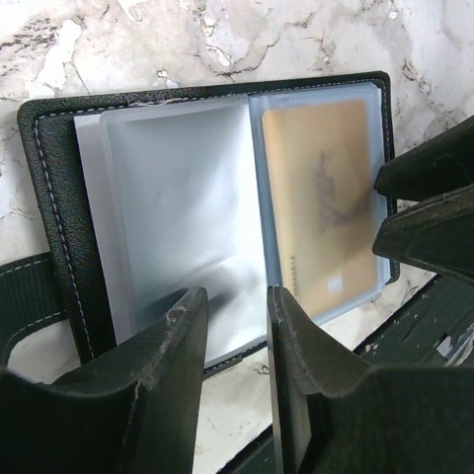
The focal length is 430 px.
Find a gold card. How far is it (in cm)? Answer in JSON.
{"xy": [315, 133], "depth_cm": 16.6}
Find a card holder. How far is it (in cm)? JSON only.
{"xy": [47, 118], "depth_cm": 11.2}
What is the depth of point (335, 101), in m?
0.170
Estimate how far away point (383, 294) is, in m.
0.235
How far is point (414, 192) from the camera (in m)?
0.186
